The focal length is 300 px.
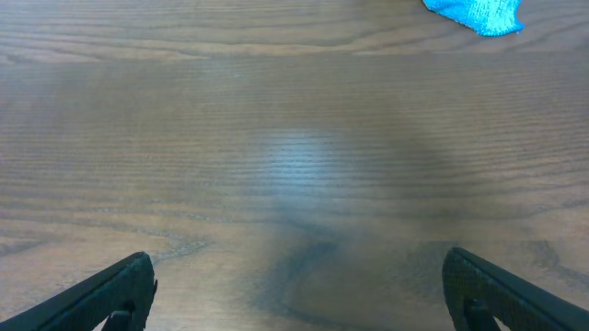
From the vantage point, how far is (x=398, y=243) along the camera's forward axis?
18.8cm

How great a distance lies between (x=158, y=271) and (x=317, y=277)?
0.322 feet

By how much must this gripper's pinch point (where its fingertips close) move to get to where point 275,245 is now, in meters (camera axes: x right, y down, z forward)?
(-0.010, 0.017, 0.095)

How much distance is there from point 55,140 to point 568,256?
1.225ft

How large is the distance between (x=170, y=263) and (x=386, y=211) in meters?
0.143

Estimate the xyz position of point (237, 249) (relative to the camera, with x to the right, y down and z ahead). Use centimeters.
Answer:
(-3.4, 5.4, 18.9)

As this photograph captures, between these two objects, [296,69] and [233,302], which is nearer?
[233,302]

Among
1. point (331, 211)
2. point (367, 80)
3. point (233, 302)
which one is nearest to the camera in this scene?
point (233, 302)

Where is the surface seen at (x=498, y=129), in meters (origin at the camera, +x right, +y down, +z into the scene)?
(0.161, -0.027, 0.231)

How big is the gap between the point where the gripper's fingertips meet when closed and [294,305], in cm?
9.0

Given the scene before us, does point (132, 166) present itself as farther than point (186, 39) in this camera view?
No

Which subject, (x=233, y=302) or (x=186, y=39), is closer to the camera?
(x=233, y=302)

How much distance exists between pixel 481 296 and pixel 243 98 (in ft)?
0.732

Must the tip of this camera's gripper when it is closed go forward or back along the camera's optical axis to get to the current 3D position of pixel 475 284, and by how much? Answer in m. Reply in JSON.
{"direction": "back", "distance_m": 0.021}

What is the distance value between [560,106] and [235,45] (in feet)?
0.943

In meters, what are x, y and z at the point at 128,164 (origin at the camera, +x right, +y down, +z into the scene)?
(-0.125, 0.000, 0.226)

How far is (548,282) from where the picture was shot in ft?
0.567

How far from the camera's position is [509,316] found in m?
0.062

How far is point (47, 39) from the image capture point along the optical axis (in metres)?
0.311

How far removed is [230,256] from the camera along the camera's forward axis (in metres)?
0.187

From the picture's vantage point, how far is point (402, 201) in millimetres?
202

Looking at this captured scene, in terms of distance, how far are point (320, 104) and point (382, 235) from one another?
0.118 meters

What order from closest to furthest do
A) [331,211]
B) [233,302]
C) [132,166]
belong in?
[233,302]
[331,211]
[132,166]

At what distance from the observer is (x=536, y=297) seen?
2.49 inches

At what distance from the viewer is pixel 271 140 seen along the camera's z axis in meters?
0.233

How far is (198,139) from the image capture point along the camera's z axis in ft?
0.774

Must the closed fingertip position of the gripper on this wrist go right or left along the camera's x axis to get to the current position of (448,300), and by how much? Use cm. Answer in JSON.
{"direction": "right", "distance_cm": 4.7}
